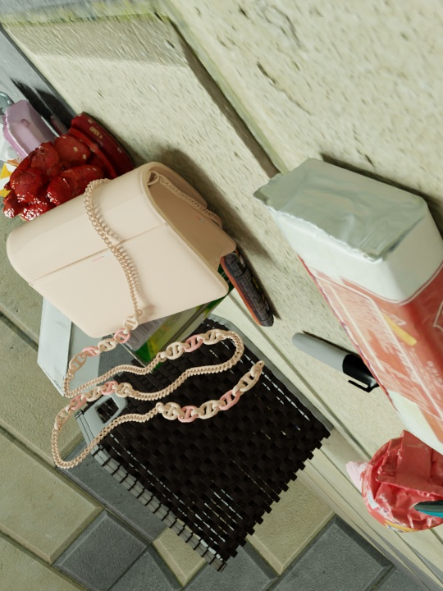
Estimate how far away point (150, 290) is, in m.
0.49
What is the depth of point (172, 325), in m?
0.64
